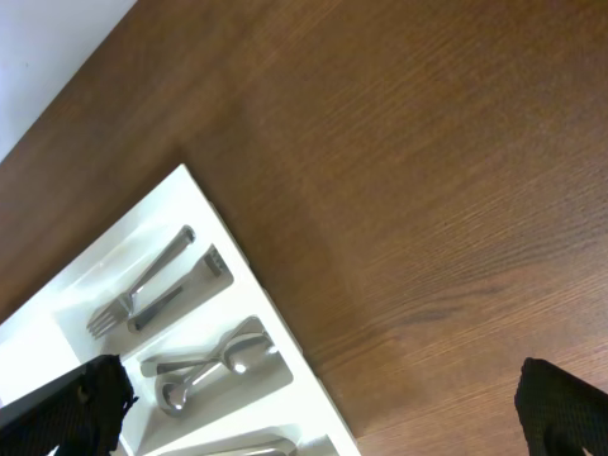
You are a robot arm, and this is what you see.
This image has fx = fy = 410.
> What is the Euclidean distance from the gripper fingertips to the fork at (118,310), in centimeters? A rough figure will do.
45 cm.
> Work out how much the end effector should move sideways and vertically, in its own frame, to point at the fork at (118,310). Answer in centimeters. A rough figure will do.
Left by 23 cm / down by 21 cm.
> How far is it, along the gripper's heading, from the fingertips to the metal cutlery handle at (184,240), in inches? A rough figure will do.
12 in.
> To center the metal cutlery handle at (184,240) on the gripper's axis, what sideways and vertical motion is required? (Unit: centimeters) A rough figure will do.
Left by 14 cm / down by 12 cm.
